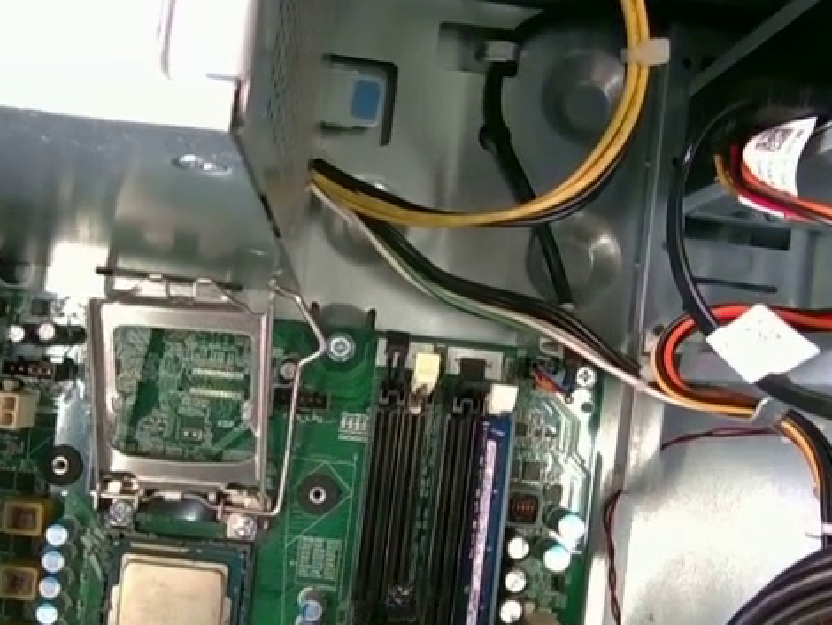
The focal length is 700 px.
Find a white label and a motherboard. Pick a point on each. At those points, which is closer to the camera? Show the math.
White label: at (760, 344), depth ≈ 13.5 cm
Motherboard: at (64, 512), depth ≈ 20.5 cm
Comparison: 13.5 < 20.5
Closer: white label
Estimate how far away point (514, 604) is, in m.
0.194
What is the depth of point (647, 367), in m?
0.193
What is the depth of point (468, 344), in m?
0.212
